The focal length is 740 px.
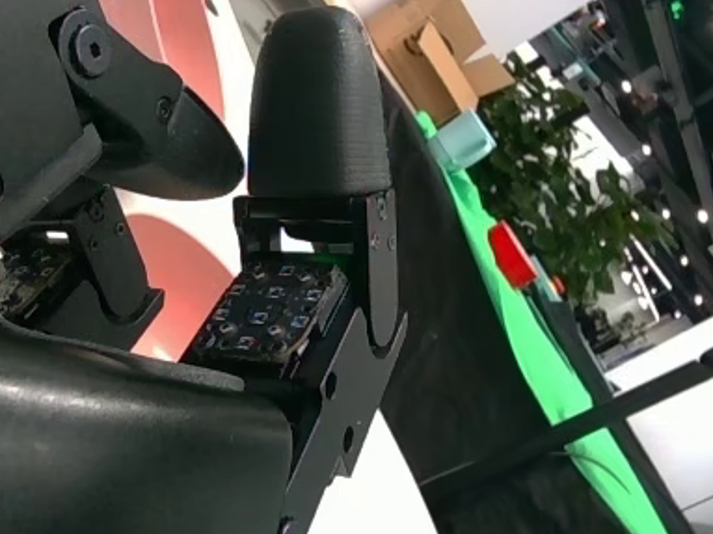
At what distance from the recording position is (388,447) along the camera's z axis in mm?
580

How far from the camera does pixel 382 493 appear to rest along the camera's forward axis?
50.8 cm

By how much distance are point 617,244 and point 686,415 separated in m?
2.362

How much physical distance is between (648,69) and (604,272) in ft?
4.719

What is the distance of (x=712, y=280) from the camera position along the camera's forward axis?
16.769ft

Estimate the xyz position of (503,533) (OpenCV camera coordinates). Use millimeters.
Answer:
(165, 301, 851)

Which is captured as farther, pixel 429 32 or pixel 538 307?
pixel 429 32

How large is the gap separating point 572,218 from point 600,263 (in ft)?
0.941

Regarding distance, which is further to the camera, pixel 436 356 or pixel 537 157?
pixel 537 157

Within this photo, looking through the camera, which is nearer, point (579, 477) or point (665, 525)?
point (579, 477)

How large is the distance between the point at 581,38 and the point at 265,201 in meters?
4.912

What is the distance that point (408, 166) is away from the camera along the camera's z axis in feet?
3.704

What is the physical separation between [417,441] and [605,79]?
4276 millimetres

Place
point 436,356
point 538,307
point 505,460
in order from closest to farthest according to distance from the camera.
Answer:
1. point 505,460
2. point 436,356
3. point 538,307

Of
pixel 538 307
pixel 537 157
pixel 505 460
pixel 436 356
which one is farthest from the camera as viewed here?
pixel 537 157

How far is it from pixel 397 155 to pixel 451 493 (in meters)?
0.520

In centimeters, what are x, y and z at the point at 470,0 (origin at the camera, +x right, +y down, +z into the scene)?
(38.3, -90.6, 249.7)

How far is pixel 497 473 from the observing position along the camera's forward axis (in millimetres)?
854

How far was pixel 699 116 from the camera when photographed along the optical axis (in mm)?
4746

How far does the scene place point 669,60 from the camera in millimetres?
4645

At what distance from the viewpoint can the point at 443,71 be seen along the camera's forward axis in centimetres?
226.6

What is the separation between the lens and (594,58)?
4.653 metres

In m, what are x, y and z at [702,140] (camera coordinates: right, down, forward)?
(2.207, -0.814, 4.807)
